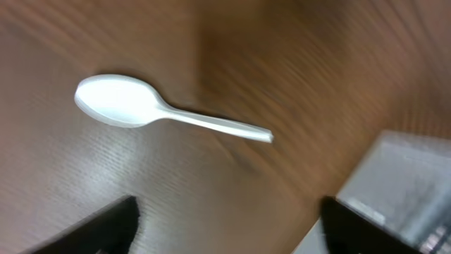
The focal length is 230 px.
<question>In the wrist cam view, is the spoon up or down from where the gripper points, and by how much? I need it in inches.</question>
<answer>up 0.5 in</answer>
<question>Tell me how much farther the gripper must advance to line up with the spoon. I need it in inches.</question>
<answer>approx. 4.0 in</answer>
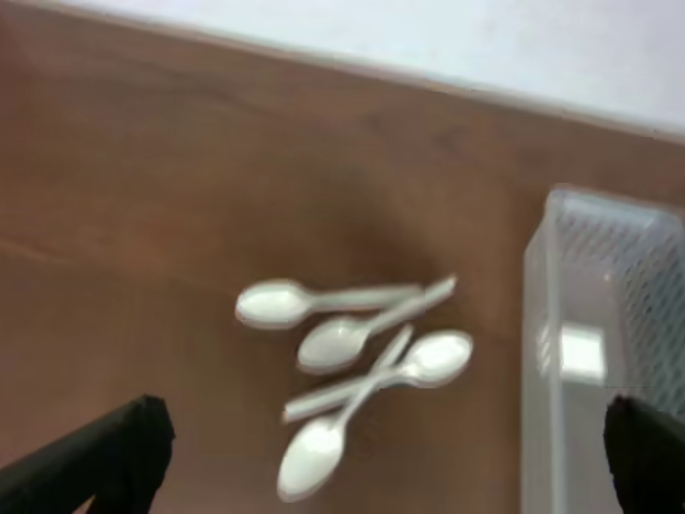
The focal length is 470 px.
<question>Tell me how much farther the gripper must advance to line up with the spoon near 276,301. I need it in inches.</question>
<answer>approx. 11.2 in</answer>
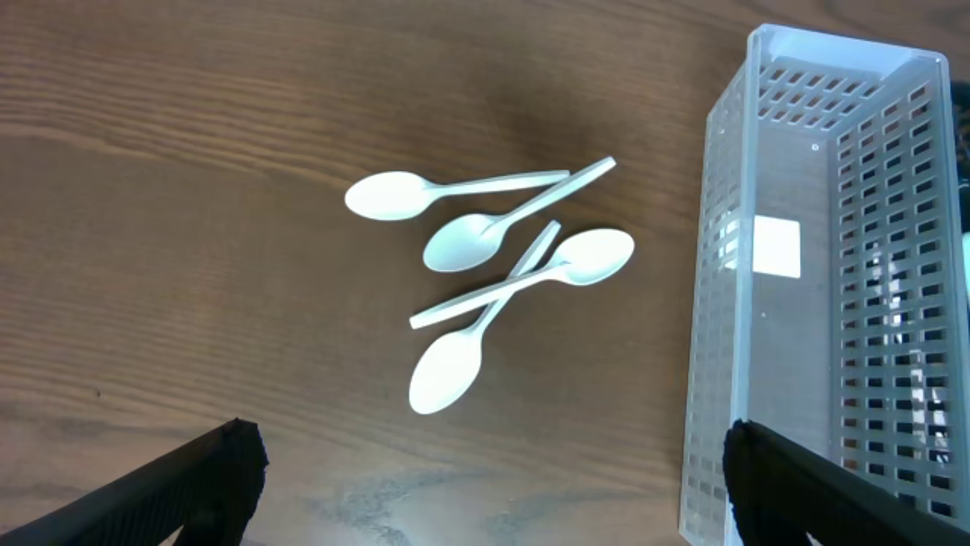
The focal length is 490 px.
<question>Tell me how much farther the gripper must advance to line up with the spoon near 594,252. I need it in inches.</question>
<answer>approx. 10.2 in</answer>
